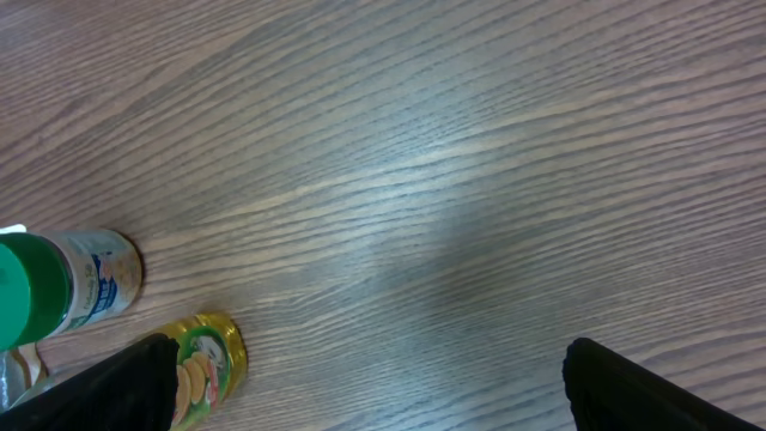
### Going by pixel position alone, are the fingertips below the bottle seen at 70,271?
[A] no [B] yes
[B]

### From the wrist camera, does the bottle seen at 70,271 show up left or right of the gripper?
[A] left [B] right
[A]

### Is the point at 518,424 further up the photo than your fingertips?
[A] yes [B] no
[B]

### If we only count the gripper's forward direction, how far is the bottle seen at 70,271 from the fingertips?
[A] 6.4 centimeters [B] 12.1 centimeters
[B]

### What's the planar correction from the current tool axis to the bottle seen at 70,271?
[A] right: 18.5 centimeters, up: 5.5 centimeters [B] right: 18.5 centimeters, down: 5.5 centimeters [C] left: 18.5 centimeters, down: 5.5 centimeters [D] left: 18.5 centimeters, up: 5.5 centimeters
[C]

